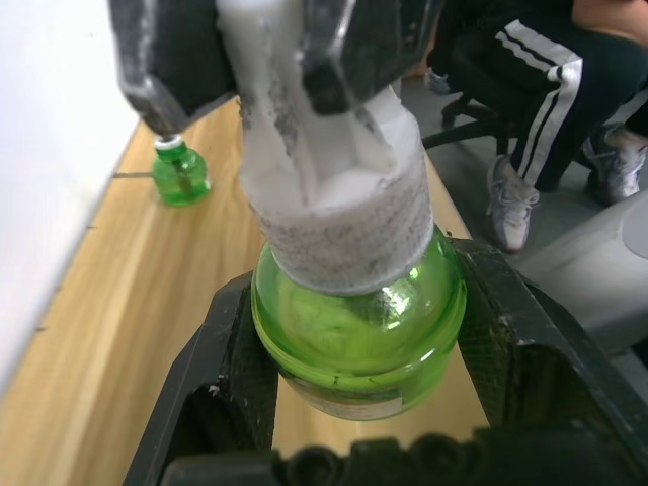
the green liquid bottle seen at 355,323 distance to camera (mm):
67
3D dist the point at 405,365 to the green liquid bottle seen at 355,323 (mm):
12
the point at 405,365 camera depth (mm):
68
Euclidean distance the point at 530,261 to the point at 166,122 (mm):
379
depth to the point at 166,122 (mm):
52
